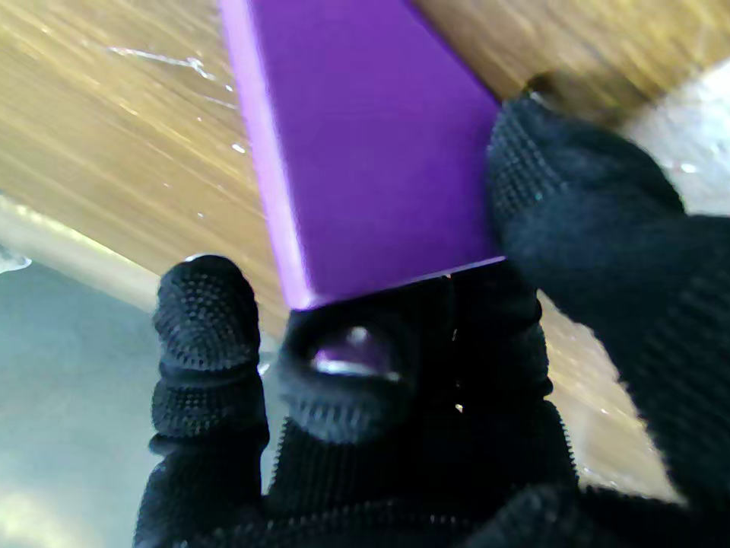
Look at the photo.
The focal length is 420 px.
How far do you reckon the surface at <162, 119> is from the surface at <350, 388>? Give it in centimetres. about 10.6 centimetres
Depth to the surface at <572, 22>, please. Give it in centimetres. about 5.8 centimetres
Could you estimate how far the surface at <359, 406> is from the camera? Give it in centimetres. about 7.6 centimetres
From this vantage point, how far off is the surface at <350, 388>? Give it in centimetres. about 7.6 centimetres
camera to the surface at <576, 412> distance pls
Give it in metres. about 0.205 metres
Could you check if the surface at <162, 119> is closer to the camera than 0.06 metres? no
